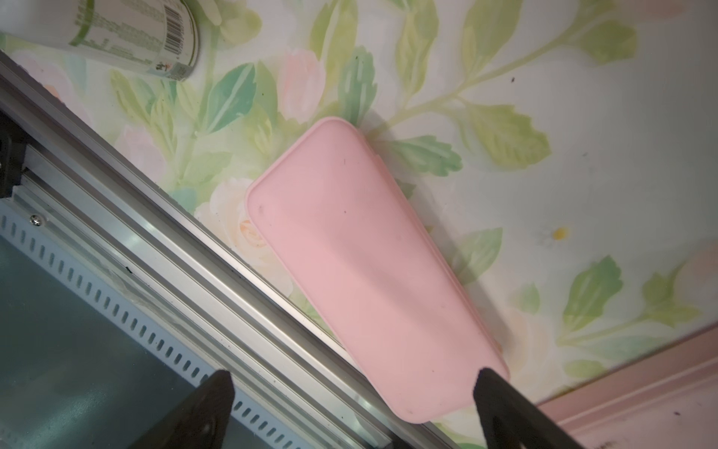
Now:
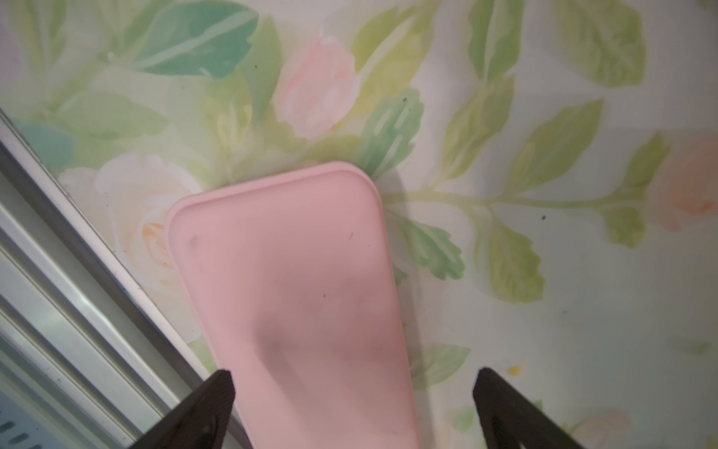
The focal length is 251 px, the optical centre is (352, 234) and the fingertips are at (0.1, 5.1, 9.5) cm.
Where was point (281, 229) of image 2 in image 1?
[303, 178]
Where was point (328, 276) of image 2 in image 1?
[342, 196]
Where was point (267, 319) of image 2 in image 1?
[319, 242]
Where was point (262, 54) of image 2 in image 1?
[263, 84]
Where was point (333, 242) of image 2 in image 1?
[335, 171]
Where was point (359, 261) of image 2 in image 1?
[357, 177]
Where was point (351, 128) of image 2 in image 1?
[330, 98]
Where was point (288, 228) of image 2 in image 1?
[307, 175]
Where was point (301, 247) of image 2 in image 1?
[319, 184]
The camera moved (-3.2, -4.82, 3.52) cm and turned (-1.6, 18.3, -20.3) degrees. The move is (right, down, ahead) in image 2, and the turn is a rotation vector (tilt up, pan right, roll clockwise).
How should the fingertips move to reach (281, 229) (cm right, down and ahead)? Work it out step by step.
In image 1: (303, 178)
Lens distortion: small
With the camera's turn undone = (303, 178) rotated by (1.6, -18.3, 20.3) degrees = (240, 134)
Parallax in y = 134 − 229 = -95 px
Pixels from centre = 134 − 234 = -100 px
Depth = (focal length × move down − pixels from centre × move ahead) / parallax = (251 × (-4.82) − (-100) × 3.52) / (-95) = (-1209.82 − (-352)) / (-95) = -857.82 / (-95) = 9.0 cm
Right of the camera = (x − centre x) × depth / focal length = (281 − 352) × 9.0 / 251 = -2.5 cm
Down from the camera = (y − centre y) × depth / focal length = (229 − 234) × 9.0 / 251 = -0.2 cm
From the fingertips = (right, down, depth) − fingertips = (-2.5, -0.2, 9.0) − (0.1, 5.1, 9.5) = (-2.6, -5.3, -0.5) cm
Between the fingers? no
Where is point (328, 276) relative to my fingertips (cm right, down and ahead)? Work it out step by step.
In image 1: (342, 196)
Lens distortion: small
With the camera's turn undone = (342, 196) rotated by (1.6, -18.3, 20.3) degrees = (276, 171)
Parallax in y = 171 − 276 = -105 px
Pixels from centre = 171 − 234 = -63 px
Depth = (focal length × move down − pixels from centre × move ahead) / parallax = (251 × (-4.82) − (-63) × 3.52) / (-105) = (-1209.82 − (-221.76)) / (-105) = -988.06 / (-105) = 9.4 cm
Right of the camera = (x − centre x) × depth / focal length = (328 − 352) × 9.4 / 251 = -0.9 cm
Down from the camera = (y − centre y) × depth / focal length = (276 − 234) × 9.4 / 251 = 1.6 cm
From the fingertips = (right, down, depth) − fingertips = (-0.9, 1.6, 9.4) − (0.1, 5.1, 9.5) = (-1.0, -3.5, -0.1) cm
Between the fingers? no
